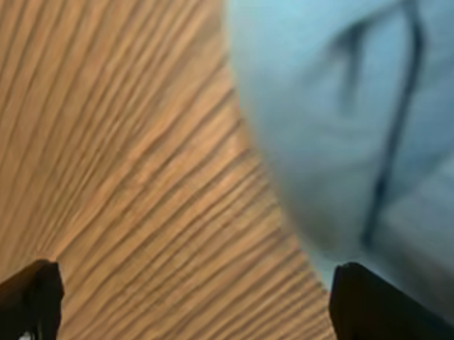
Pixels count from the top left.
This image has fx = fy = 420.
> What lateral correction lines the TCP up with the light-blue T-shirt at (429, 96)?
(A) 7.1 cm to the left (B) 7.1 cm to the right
B
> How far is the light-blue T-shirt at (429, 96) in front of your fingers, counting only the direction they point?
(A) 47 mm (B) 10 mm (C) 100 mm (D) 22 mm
A
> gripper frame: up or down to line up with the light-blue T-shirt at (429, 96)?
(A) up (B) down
A
